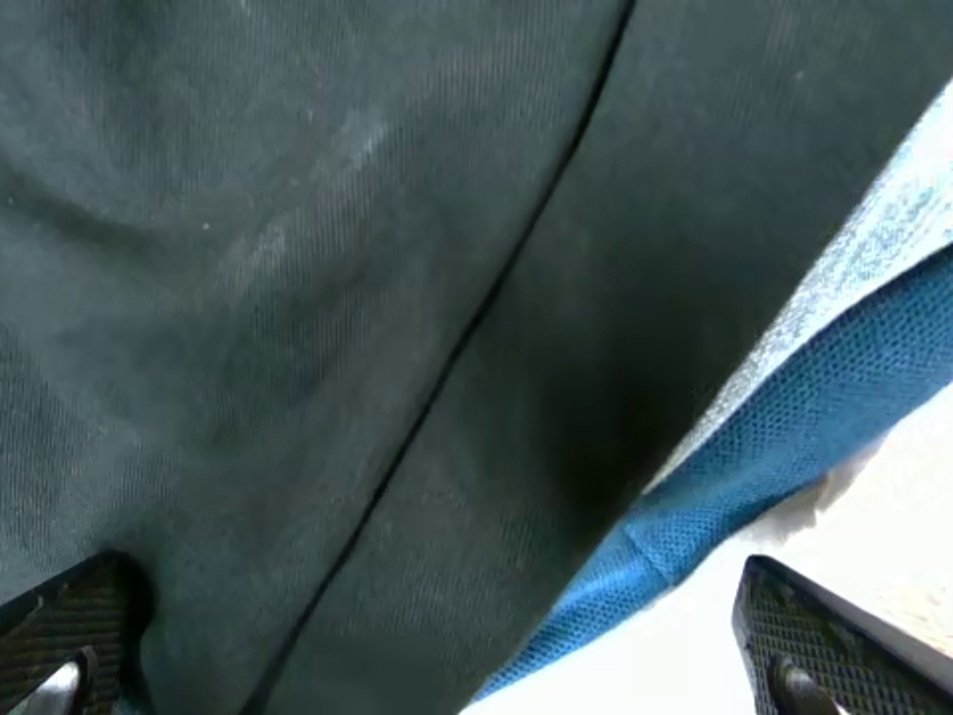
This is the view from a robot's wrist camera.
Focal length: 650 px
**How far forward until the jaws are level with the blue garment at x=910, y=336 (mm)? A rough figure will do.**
12

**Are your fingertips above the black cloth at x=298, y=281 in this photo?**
no

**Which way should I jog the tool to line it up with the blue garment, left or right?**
right

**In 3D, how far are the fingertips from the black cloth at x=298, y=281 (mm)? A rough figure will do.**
50

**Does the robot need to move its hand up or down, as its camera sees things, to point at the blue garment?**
up

